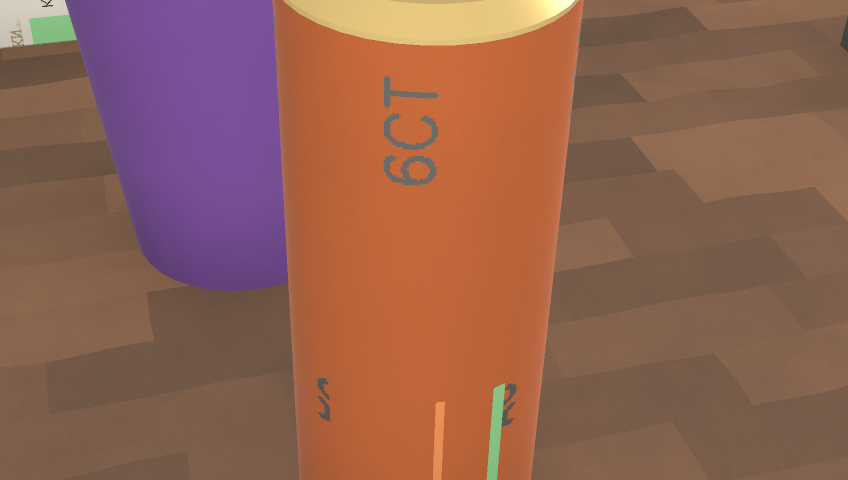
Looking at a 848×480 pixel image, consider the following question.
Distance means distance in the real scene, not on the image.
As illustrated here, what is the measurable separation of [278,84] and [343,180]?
0.022 meters

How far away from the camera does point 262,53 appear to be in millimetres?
289

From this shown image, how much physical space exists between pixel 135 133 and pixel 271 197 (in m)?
0.038

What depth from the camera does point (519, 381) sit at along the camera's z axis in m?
0.240

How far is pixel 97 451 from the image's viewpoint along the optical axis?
292 mm

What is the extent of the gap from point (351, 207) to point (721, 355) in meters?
0.152

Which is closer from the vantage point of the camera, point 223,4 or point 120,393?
point 223,4

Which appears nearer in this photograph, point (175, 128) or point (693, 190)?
point (175, 128)

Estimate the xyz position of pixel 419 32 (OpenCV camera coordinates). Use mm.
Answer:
(-1, -32, 186)

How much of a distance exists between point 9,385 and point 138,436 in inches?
1.55

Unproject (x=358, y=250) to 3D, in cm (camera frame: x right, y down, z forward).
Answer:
(-1.1, 0.2, 21.3)

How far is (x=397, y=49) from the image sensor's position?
18.7 cm

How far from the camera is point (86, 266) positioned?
0.348 metres

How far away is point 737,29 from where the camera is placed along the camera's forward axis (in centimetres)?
47.6

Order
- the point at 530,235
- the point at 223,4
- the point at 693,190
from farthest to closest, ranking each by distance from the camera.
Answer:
the point at 693,190 > the point at 223,4 > the point at 530,235

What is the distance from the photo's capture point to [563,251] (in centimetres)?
35.9

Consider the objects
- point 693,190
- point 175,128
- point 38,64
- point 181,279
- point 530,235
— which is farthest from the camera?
point 38,64

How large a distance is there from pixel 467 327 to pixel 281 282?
0.429 ft

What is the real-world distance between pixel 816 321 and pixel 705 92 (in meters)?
0.125

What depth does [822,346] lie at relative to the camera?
328 millimetres

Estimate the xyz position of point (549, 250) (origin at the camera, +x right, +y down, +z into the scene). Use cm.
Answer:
(2.4, 0.2, 22.9)

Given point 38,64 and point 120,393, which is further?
point 38,64

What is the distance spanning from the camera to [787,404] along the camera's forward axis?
0.310 metres
